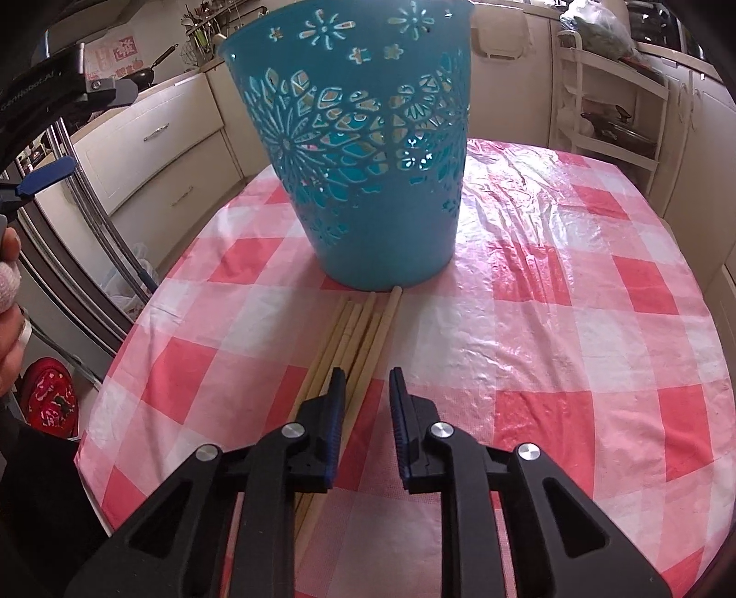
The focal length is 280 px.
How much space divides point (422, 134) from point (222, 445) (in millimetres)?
170

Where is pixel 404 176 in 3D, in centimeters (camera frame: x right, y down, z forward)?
(1.5, -5.5, 10.8)

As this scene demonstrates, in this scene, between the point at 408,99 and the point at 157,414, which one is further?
the point at 157,414

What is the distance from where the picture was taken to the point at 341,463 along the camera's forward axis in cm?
10.9

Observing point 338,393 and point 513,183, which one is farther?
point 513,183

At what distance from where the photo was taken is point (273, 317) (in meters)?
0.167

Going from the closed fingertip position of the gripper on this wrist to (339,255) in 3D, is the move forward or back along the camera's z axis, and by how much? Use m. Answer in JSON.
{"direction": "forward", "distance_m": 0.022}

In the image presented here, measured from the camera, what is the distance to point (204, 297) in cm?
19.0

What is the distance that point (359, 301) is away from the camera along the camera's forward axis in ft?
0.539

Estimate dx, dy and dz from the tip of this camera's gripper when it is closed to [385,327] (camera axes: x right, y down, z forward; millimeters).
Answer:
(8, -26, 20)

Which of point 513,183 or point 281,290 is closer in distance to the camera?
point 281,290

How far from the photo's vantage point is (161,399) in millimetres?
137

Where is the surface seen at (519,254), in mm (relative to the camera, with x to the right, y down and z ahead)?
(101, -36, 167)

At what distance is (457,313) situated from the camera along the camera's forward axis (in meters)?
0.148

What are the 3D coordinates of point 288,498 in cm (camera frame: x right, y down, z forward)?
(-1.9, 4.6, 5.5)

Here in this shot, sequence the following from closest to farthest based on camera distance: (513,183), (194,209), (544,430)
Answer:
1. (544,430)
2. (513,183)
3. (194,209)

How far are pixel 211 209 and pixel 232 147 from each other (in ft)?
1.267

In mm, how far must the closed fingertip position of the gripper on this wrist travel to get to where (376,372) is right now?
8

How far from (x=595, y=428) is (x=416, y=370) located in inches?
3.80

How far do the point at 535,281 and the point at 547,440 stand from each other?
9.6 centimetres

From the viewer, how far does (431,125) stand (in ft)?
0.304

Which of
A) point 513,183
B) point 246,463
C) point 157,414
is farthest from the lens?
point 513,183

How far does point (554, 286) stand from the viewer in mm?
146

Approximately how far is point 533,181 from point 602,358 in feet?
0.618

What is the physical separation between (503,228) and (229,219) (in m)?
0.253

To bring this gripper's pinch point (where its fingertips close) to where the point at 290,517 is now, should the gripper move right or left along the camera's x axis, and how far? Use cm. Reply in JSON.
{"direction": "left", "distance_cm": 1.9}

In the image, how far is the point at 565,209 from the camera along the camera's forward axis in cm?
18.9
